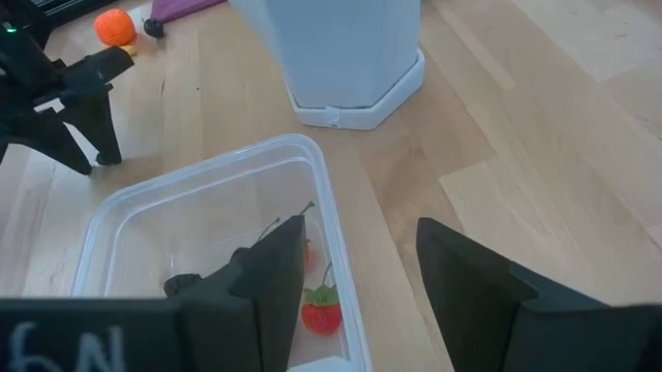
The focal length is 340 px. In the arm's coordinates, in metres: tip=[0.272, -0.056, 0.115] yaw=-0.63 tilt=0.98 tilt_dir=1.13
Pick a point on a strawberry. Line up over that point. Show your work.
Strawberry: pixel (321, 309)
Going straight down, the gripper lands at: (401, 325)
Error right in the image: about -0.046 m
Error up in the image: about 0.009 m
Image right, in the arm's axes = (cos(yaw), sin(yaw)) = (cos(-0.63), sin(-0.63)) = (0.808, -0.589)
Image up, in the arm's axes = (-sin(yaw), cos(yaw)) = (0.589, 0.808)
Move = error right * image right + error up * image up = -0.046 * (0.808, -0.589) + 0.009 * (0.589, 0.808) = (-0.032, 0.034) m
Target = tip + move = (0.272, -0.056) + (-0.032, 0.034) = (0.240, -0.022) m
Length of the move = sqrt((-0.032)^2 + 0.034^2) = 0.047 m
Lined up to begin with (within 0.02 m)? 0.047 >= 0.02, so no
